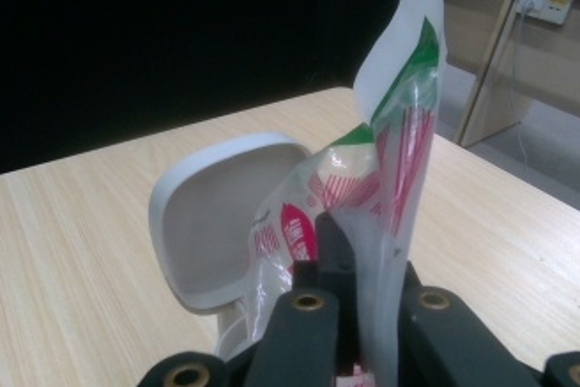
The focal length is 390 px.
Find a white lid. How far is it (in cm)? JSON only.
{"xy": [213, 188], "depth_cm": 14.3}
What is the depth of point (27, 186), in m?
0.38
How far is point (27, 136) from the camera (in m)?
0.43
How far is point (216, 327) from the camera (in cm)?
28.4
